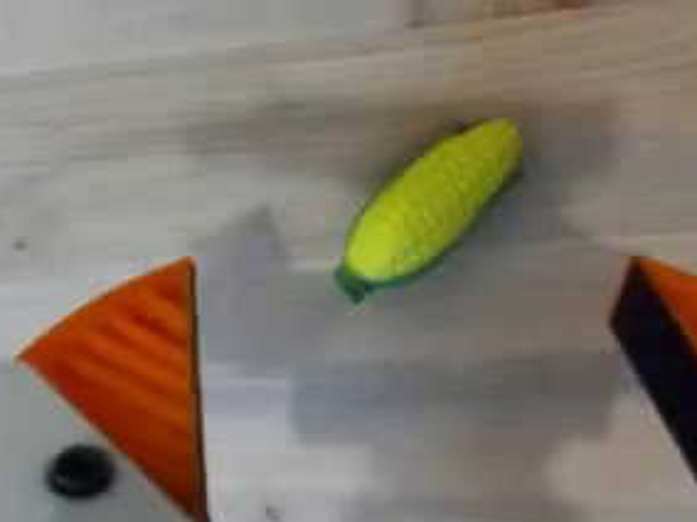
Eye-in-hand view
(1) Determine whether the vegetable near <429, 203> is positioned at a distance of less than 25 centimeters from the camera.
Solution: no
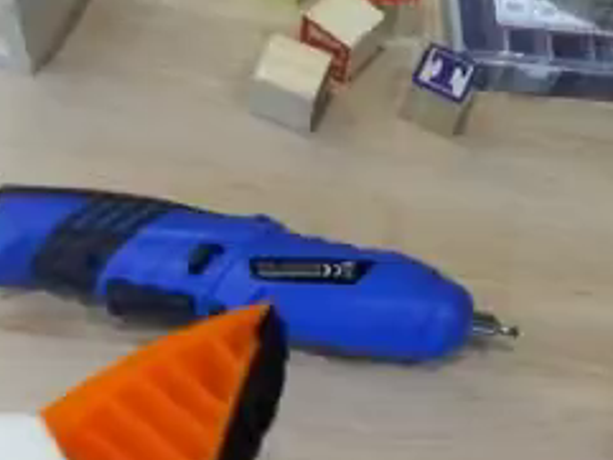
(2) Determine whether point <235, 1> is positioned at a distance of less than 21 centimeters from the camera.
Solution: no
